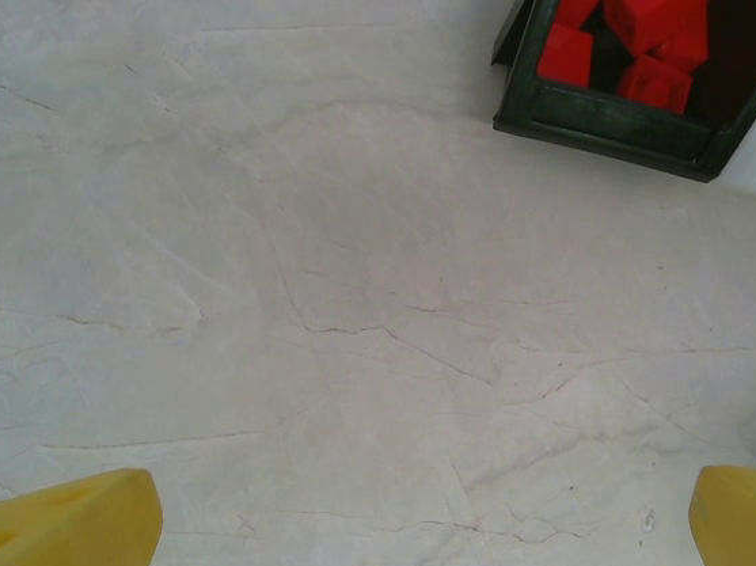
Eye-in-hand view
Seen from the wrist camera, if the arm fetches the red lego at (x=652, y=2) and brings it back to the gripper's starting point, is the trip out a move to the left?
Answer: no
After mirroring the image left-to-right, on which side of the gripper, right or left, would the red lego at (x=652, y=2) sit?
Answer: left
